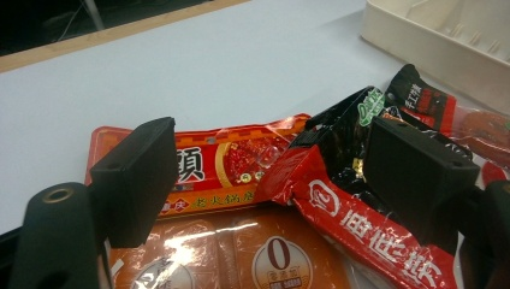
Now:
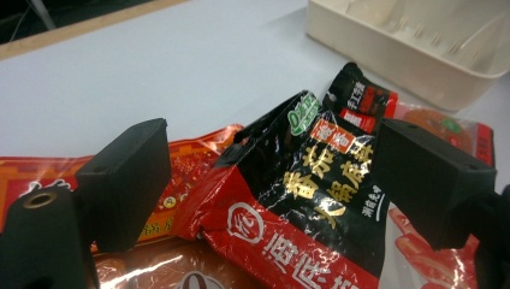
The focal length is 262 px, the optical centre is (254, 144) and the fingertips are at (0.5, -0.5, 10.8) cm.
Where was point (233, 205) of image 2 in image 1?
[312, 181]
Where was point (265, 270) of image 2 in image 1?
[347, 238]
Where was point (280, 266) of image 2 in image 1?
[358, 238]
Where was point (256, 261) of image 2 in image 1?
[338, 231]
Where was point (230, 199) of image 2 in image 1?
[310, 175]
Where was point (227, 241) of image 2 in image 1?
[312, 210]
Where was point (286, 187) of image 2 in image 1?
[356, 171]
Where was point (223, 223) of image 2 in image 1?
[307, 195]
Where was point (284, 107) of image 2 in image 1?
[353, 100]
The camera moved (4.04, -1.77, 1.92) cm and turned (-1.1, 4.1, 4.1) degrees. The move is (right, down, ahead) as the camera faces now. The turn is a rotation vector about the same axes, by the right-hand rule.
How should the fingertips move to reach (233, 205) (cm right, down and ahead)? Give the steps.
Match in image 1: (312, 181)
Lens distortion: small
Without the rotation = (312, 181) rotated by (1.1, -4.1, -4.1) degrees = (295, 172)
Shift in x = 295 - 233 = 62 px
Pixels from centre = 295 - 254 = 41 px
Depth = (focal length * move right - pixels from centre * move ahead) / shift = (262 * 4.04 - 41 * 1.92) / 62 = (1058.48 - 78.72) / 62 = 979.76 / 62 = 15.8 cm
Right of the camera = (x - centre x) * depth / focal length = (233 - 254) * 15.8 / 262 = -1.3 cm
Down from the camera = (y - centre y) * depth / focal length = (205 - 144) * 15.8 / 262 = 3.7 cm
Offset = (right, down, depth) - fingertips = (-1.3, 3.7, 15.8) - (0.5, -0.5, 10.8) = (-1.8, 4.2, 5.0) cm
Would closing now pinch that exact spot? no
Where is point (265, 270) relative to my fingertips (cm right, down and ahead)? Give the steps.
Match in image 1: (347, 238)
Lens distortion: small
Without the rotation = (347, 238) rotated by (1.1, -4.1, -4.1) degrees = (332, 224)
Shift in x = 332 - 265 = 67 px
Pixels from centre = 332 - 254 = 78 px
Depth = (focal length * move right - pixels from centre * move ahead) / shift = (262 * 4.04 - 78 * 1.92) / 67 = (1058.48 - 149.76) / 67 = 908.72 / 67 = 13.6 cm
Right of the camera = (x - centre x) * depth / focal length = (265 - 254) * 13.6 / 262 = 0.6 cm
Down from the camera = (y - centre y) * depth / focal length = (270 - 144) * 13.6 / 262 = 6.5 cm
Offset = (right, down, depth) - fingertips = (0.6, 6.5, 13.6) - (0.5, -0.5, 10.8) = (0.1, 7.0, 2.8) cm
Would closing now pinch that exact spot? no
